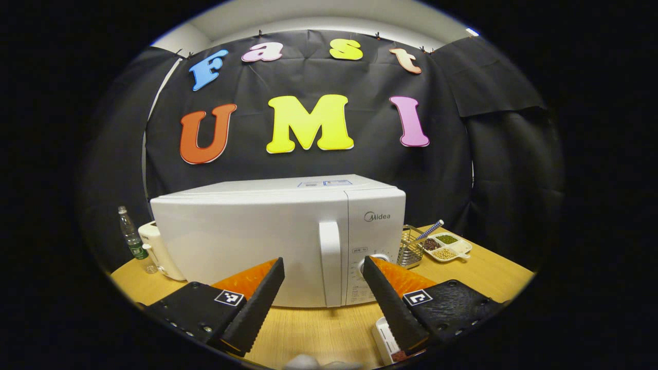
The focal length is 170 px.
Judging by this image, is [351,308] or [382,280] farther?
[351,308]

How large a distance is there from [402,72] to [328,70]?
0.406 m

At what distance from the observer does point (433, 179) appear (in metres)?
0.630

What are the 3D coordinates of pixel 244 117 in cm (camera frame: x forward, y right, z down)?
(55.6, -33.7, -32.5)

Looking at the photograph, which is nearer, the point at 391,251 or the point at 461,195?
the point at 391,251

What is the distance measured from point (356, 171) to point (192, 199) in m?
0.562

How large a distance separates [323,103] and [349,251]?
0.649 meters

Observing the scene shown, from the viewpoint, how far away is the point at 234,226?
0.161 m

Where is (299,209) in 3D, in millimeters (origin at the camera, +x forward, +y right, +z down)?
(164, -27, 26)

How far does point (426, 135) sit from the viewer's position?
62.3cm

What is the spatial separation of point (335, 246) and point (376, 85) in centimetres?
80.9

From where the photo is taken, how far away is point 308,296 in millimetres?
185

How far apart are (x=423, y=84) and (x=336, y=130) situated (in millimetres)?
610

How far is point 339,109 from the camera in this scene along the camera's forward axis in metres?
0.615

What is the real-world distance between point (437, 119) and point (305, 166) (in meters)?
0.696

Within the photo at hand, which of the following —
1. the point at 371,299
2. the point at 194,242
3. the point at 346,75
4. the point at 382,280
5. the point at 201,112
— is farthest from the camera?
the point at 346,75

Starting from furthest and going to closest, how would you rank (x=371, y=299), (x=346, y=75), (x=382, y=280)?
(x=346, y=75) → (x=371, y=299) → (x=382, y=280)

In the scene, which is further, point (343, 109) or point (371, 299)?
point (343, 109)

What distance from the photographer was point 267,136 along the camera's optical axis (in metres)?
0.582

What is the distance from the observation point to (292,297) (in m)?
0.185

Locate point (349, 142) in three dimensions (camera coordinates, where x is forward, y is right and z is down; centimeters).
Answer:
(63.0, 9.2, -20.5)

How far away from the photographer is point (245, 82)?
1.764 ft

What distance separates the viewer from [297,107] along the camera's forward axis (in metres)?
0.592
